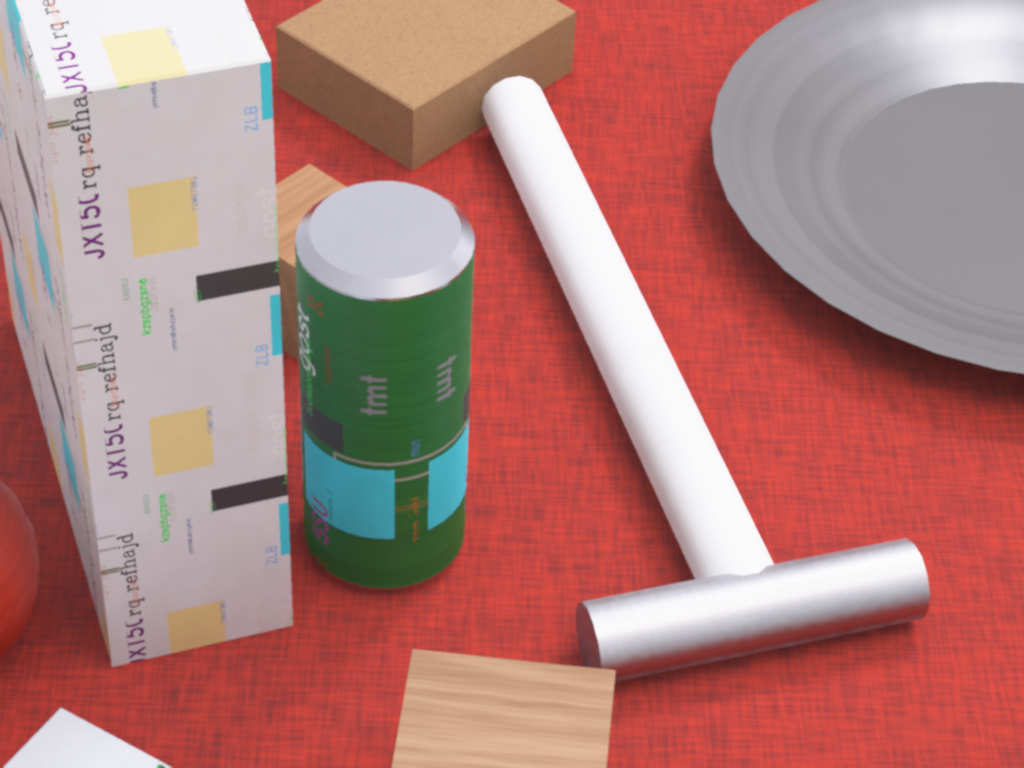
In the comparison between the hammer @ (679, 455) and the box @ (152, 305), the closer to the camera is the box.
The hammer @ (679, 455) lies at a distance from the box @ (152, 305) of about 21.2 cm.
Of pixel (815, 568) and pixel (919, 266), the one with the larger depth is pixel (919, 266).
